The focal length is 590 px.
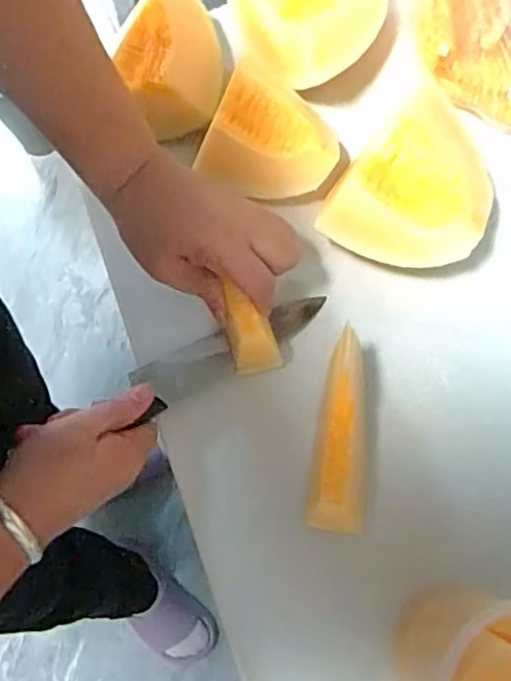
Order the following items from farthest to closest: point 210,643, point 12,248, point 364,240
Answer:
point 12,248
point 210,643
point 364,240

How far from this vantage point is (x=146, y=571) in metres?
1.096

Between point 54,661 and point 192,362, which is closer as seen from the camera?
point 192,362

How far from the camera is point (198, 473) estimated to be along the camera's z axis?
17.24 inches

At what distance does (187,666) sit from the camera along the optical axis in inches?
44.70

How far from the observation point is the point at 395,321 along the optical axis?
460 millimetres

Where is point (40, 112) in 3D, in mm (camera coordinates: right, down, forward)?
(-131, -139, 363)

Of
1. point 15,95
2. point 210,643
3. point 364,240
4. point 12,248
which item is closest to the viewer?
point 15,95

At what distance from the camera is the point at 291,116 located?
467 mm

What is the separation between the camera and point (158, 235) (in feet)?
1.289

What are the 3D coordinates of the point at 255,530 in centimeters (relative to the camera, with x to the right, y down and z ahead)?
(0.0, 13.8, 42.7)

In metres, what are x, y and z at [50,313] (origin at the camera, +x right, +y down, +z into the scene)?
(-0.462, -0.060, 1.330)

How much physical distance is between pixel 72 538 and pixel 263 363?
81.8 centimetres

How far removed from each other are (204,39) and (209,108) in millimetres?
62

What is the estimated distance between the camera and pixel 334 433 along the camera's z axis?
390mm

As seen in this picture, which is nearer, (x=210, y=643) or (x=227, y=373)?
(x=227, y=373)

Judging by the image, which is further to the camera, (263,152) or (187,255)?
(263,152)

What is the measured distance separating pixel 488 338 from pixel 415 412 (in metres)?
0.080

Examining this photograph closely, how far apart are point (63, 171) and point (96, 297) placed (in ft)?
1.109

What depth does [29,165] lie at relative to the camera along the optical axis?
1.446 m

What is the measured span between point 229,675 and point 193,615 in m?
0.161

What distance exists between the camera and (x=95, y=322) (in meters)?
1.338

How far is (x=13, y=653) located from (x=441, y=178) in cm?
121.0
